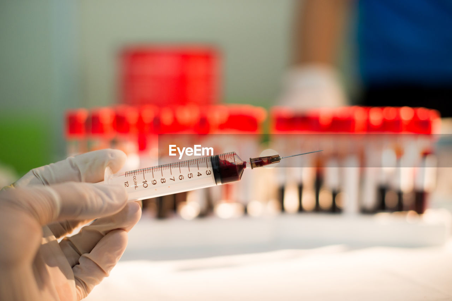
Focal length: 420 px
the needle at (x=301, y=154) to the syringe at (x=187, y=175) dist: 0.063m
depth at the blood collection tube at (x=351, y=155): 0.333m
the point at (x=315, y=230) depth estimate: 0.327m
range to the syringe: 0.233m
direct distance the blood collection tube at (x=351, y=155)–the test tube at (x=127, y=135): 0.175m
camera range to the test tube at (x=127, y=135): 0.321m
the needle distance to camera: 0.226m
